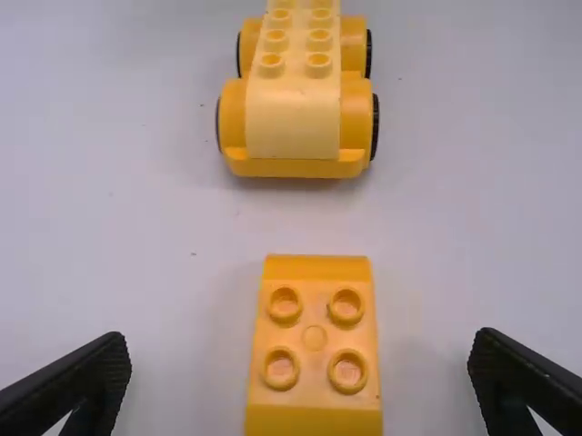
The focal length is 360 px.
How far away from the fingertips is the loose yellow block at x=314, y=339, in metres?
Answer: 0.008 metres
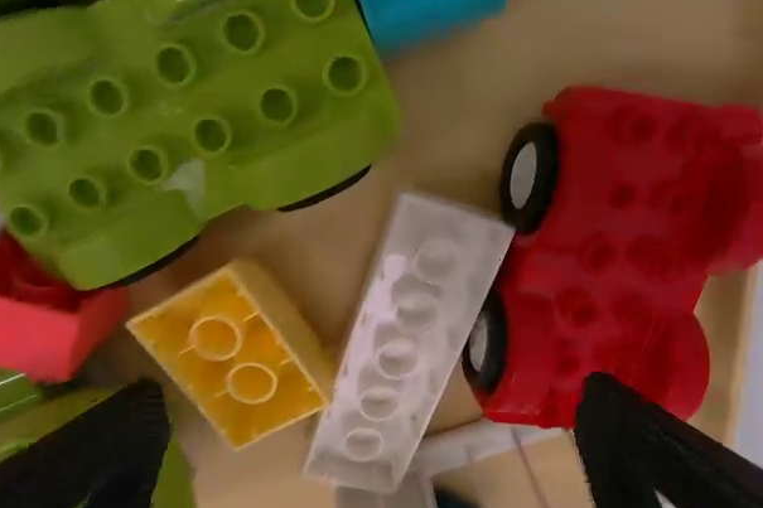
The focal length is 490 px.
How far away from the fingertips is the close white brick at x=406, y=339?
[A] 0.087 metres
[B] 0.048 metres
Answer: B
